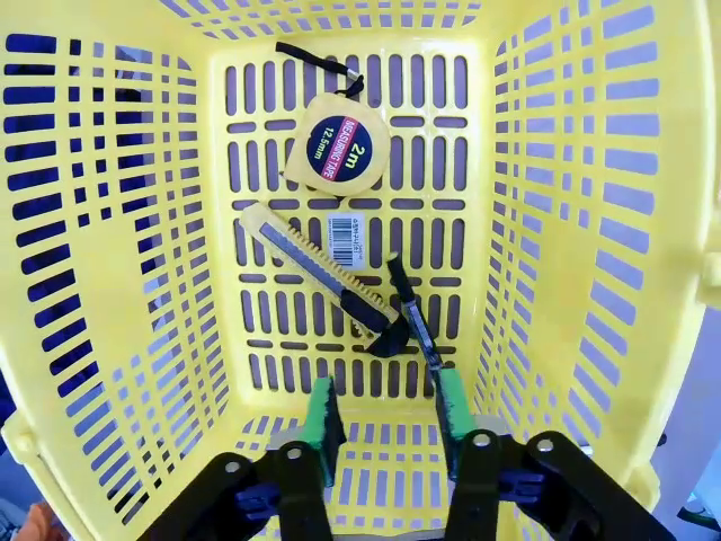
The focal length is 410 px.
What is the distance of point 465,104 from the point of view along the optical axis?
0.787 feet

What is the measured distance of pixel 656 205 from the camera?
0.097 m

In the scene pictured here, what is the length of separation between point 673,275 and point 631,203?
0.030 m

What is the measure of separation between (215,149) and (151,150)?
62 millimetres

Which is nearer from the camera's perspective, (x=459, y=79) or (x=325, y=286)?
(x=459, y=79)

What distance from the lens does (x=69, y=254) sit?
0.507ft

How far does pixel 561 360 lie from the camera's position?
0.161 m

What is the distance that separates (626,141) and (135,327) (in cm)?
24.3

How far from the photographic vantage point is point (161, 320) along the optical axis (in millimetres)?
225

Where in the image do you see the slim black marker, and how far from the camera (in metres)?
(411, 320), 0.270 metres

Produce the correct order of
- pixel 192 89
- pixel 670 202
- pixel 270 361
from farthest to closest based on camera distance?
pixel 270 361 > pixel 192 89 > pixel 670 202

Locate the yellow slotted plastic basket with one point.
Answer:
(100, 338)

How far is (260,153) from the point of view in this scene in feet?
0.854

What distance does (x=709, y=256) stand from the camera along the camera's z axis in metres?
0.077

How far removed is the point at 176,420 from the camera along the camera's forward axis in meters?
0.239

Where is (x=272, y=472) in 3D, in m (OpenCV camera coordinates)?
(-0.024, 0.054, 0.100)

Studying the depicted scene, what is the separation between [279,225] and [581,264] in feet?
0.613

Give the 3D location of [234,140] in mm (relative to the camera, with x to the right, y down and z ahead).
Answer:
(-85, -91, 259)

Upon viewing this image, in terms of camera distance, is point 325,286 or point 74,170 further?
point 325,286
